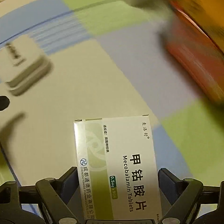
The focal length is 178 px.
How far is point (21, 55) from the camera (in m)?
0.16
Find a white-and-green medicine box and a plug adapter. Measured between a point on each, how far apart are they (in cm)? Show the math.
White-and-green medicine box: pixel (117, 166), depth: about 13.1 cm
Plug adapter: pixel (24, 65), depth: about 16.3 cm
Difference in the image plane: about 14.0 cm
Depth difference = 16.3 - 13.1 = 3.2 cm
Distance = sqrt(difference in the image plane^2 + depth difference^2) = sqrt(14.0^2 + 3.2^2) = 14.4 cm
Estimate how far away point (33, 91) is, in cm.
18.4
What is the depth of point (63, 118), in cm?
18.2
